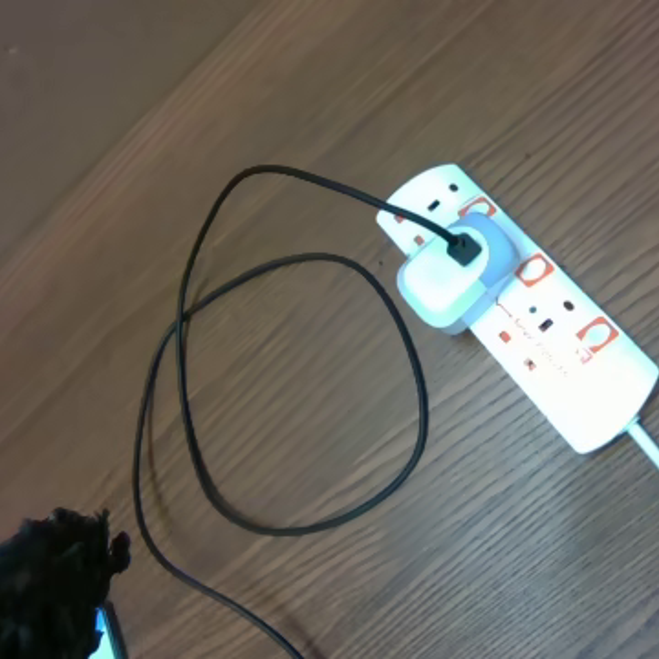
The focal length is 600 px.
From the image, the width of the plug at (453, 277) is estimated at three inches.
